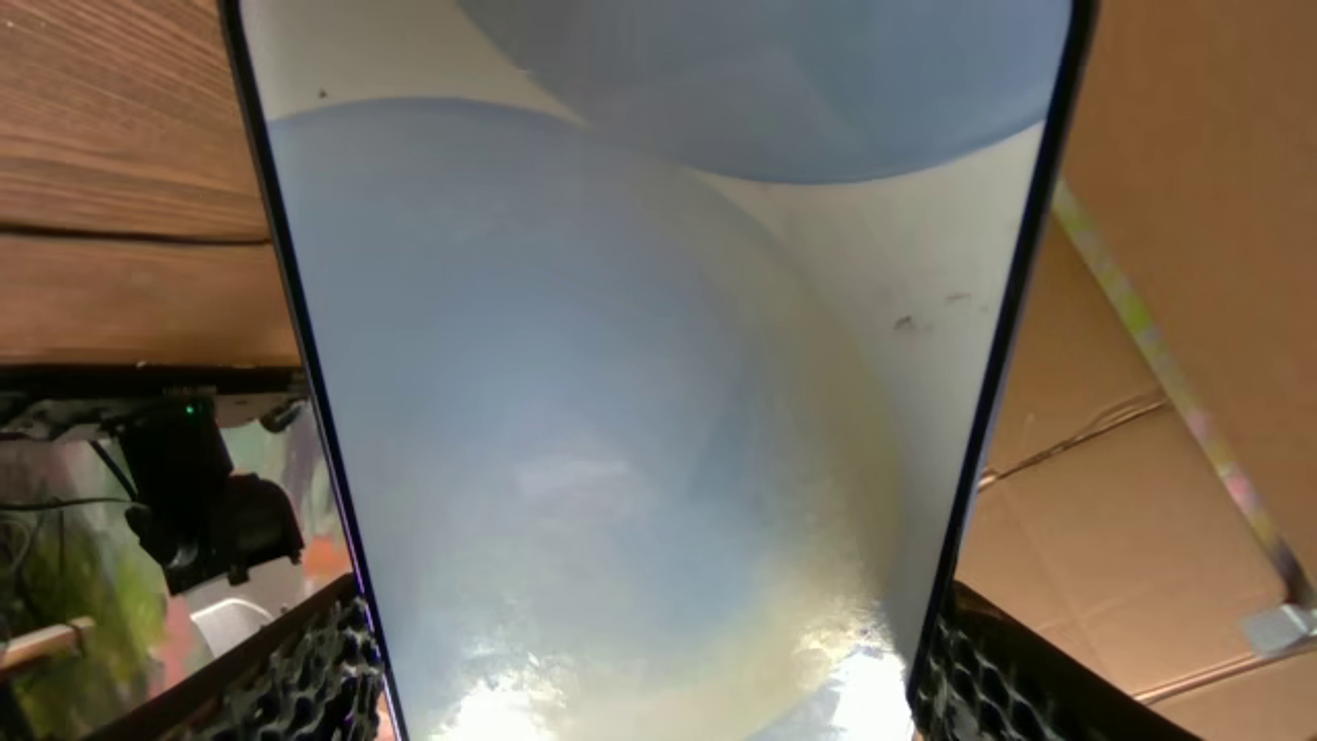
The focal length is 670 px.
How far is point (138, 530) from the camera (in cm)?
45.8
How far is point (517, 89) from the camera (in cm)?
6.1
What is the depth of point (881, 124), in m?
0.061
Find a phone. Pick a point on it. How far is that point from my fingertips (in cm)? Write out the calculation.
Where the fingertips would meet: at (653, 608), depth: about 9.5 cm
Phone: at (655, 217), depth: about 6.6 cm
Forward = object depth - fingertip depth = 6.6 - 9.5 = -2.9 cm
Right of the fingertips: about 0.0 cm
Down from the fingertips: about -4.9 cm
Straight-line distance = sqrt(forward^2 + right^2 + down^2) = sqrt((-2.9)^2 + 0.0^2 + (-4.9)^2) = 5.7 cm
